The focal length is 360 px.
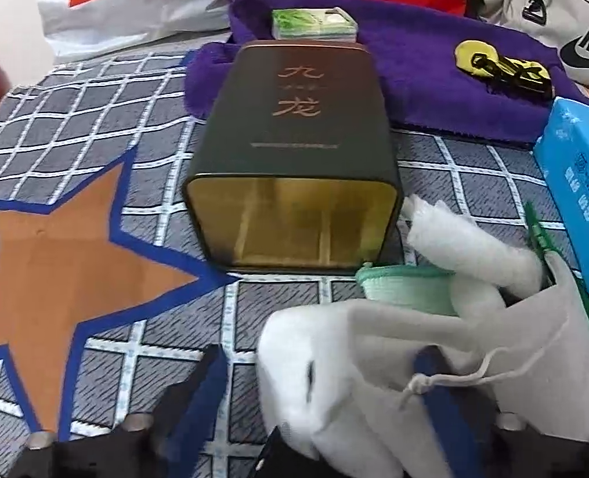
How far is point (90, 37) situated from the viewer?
302 mm

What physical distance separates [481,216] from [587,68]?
1.215 feet

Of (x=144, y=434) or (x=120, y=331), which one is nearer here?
(x=144, y=434)

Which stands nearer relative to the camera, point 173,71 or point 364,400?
point 364,400

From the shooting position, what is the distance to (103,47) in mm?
312

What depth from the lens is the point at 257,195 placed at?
124 mm

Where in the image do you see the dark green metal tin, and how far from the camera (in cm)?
(294, 183), 11.8 cm

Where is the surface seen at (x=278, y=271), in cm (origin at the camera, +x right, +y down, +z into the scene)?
(-0.7, 1.5, 16.5)

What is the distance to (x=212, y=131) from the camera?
0.432ft

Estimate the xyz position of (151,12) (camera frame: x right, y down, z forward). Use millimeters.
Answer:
(-146, -226, 282)

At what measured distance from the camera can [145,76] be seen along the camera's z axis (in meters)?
0.278

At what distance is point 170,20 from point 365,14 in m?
0.205

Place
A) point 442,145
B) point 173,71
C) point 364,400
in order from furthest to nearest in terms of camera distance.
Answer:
point 173,71 → point 442,145 → point 364,400

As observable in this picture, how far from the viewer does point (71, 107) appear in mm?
256

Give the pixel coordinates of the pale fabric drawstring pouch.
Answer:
(358,368)

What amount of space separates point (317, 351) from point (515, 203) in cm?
16.9

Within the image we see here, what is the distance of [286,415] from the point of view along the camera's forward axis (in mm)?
103

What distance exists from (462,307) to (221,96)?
0.136 metres

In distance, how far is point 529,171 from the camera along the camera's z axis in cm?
21.3
